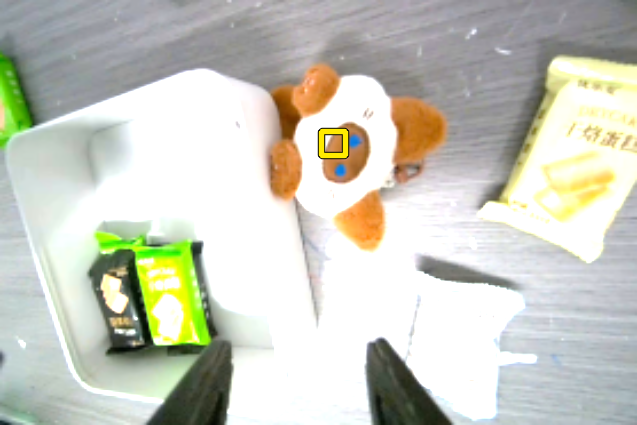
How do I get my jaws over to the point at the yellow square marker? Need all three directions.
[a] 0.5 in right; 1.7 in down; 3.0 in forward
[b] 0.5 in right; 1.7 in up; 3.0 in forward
b
